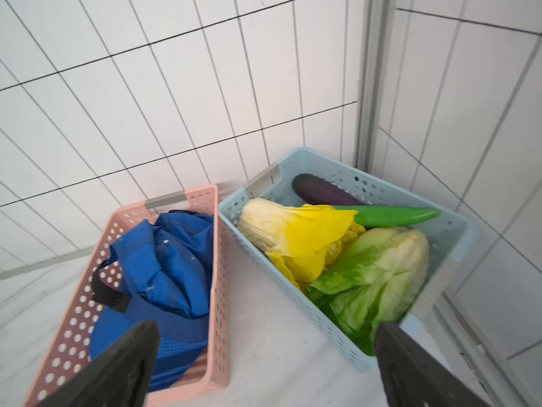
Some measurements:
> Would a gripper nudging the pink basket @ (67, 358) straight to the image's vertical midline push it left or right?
Right
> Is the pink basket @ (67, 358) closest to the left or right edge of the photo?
Left
